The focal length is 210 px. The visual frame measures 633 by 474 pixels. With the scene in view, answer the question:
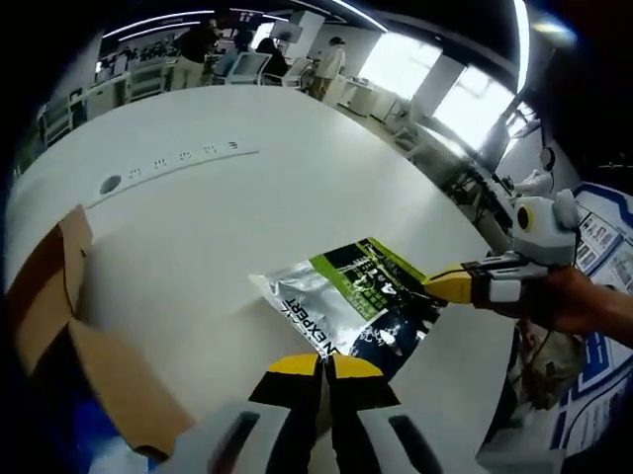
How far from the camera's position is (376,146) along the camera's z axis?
1.643 feet

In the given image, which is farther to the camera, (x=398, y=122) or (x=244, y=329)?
(x=398, y=122)

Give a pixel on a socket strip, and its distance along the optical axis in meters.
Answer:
[183, 158], 0.229 meters

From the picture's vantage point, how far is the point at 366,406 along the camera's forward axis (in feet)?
0.200

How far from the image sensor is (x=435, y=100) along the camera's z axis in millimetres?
2625

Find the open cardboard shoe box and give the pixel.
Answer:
[54,296]

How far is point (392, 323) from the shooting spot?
153 millimetres

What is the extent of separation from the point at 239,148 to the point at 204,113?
215 millimetres

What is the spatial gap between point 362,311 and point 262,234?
0.126 meters

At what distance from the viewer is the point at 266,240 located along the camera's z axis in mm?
204

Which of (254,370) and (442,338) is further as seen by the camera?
(442,338)

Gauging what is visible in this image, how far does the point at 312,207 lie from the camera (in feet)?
0.844

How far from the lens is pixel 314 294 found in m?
0.140

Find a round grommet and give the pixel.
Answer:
(109, 184)

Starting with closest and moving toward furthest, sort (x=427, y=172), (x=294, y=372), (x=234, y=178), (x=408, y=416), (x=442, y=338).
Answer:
(x=408, y=416)
(x=294, y=372)
(x=442, y=338)
(x=234, y=178)
(x=427, y=172)

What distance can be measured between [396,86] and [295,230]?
4.496 meters

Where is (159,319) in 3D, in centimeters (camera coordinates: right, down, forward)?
(-13.3, 5.0, 12.2)

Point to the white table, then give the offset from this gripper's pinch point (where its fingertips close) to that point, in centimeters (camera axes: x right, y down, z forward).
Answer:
(208, 227), offset (-11.7, -8.0, 6.3)

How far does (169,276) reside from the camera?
14.5 centimetres

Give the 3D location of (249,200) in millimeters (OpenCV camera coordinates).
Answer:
(-89, -65, 226)

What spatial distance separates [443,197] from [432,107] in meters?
3.832
